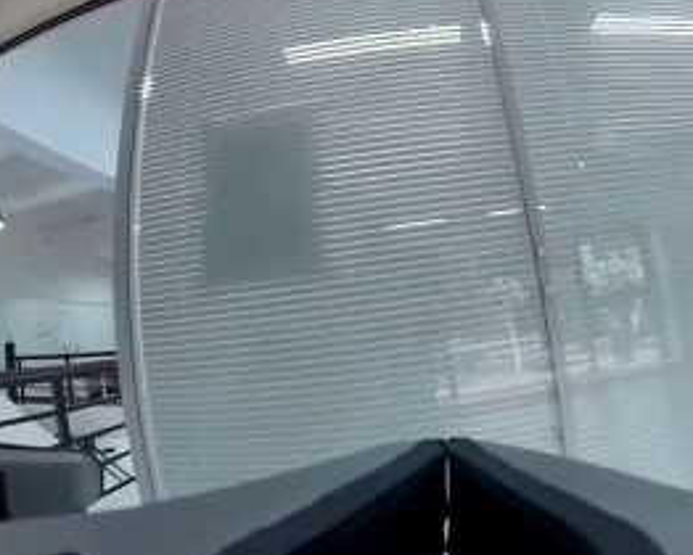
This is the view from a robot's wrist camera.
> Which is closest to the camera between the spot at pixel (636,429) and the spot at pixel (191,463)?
The spot at pixel (636,429)
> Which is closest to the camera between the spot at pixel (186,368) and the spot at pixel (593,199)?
The spot at pixel (593,199)
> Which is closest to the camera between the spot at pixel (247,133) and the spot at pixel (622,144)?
The spot at pixel (622,144)
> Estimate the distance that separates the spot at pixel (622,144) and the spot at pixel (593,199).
210 mm
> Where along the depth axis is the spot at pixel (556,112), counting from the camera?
977 mm
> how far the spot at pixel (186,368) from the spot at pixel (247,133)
695 mm
